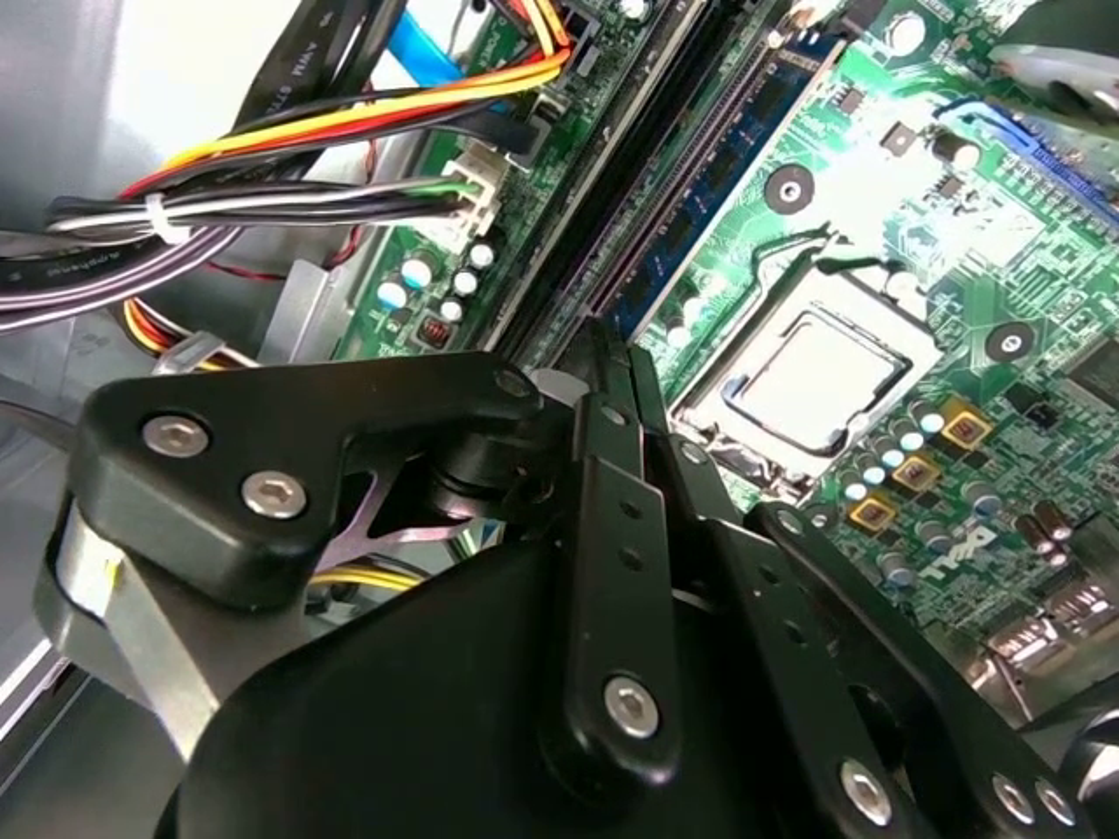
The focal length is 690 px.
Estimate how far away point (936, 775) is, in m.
0.083
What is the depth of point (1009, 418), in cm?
19.6
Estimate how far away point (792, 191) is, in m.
0.168
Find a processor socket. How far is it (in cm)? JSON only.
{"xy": [826, 357], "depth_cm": 18.6}
